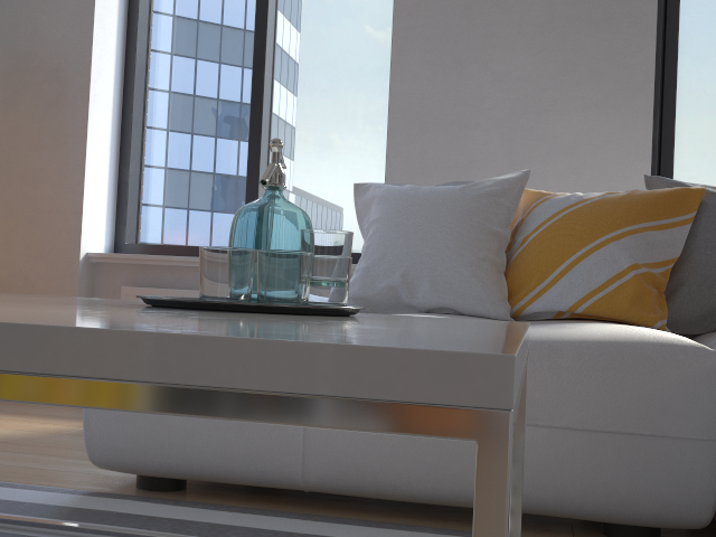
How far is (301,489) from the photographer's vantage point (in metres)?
2.15

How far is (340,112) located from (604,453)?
2.77 meters

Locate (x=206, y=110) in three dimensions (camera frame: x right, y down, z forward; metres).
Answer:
(-0.71, -0.74, 4.59)

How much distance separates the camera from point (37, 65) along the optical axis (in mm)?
4250

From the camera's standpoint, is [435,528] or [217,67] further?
[217,67]

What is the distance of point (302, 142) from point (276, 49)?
45cm

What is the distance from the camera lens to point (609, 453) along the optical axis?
78.4 inches

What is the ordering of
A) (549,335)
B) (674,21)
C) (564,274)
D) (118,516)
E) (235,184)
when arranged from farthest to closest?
(235,184), (674,21), (564,274), (549,335), (118,516)

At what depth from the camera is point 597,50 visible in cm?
383

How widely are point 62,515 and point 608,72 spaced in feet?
8.96

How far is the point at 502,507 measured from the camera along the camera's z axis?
591 mm

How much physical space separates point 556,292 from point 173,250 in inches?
90.7

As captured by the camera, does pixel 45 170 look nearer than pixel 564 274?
No

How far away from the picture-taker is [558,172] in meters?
3.85

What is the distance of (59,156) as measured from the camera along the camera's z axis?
4.22 m

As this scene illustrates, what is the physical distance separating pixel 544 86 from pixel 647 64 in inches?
15.0

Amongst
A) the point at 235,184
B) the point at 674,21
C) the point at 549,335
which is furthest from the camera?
the point at 235,184

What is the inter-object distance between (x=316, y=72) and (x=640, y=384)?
2859mm

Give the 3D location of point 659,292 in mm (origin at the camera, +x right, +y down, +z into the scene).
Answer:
(762, 61, 2571)

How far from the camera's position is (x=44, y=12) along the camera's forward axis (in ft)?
14.0

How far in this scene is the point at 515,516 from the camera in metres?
1.64

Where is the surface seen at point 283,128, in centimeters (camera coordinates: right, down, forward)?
(-34, -64, 452)

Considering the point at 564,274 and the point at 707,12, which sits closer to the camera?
the point at 564,274
